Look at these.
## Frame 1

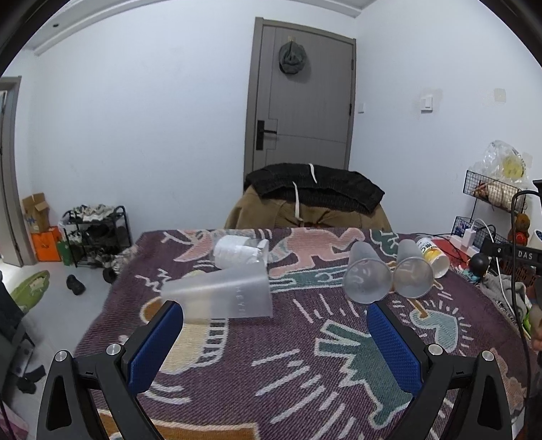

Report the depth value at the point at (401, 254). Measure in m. Roughly 0.394 m.
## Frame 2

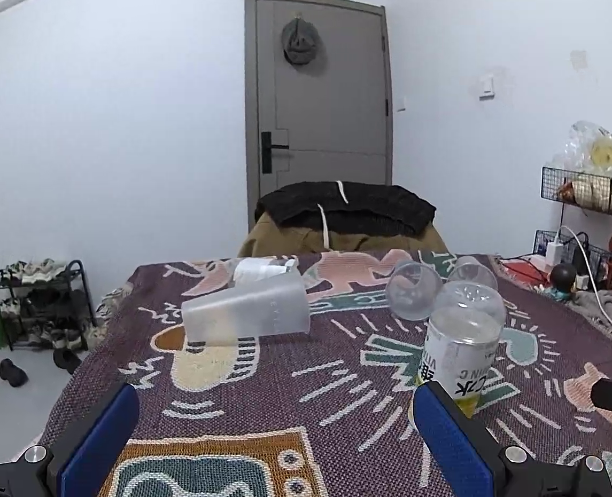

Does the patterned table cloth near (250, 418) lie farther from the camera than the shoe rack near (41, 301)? Nope.
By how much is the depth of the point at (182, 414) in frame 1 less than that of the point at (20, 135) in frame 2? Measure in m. 1.184 m.
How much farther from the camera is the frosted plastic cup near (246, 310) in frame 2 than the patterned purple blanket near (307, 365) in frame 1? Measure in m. 0.160 m.
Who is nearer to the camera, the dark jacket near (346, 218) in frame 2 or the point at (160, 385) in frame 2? The point at (160, 385) in frame 2.
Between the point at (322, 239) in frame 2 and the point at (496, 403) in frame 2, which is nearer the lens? The point at (496, 403) in frame 2.
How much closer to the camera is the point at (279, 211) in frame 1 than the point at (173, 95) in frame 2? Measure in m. 0.830 m.
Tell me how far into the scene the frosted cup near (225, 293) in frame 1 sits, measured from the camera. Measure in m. Roughly 0.270 m.
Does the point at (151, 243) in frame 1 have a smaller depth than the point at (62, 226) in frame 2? Yep.
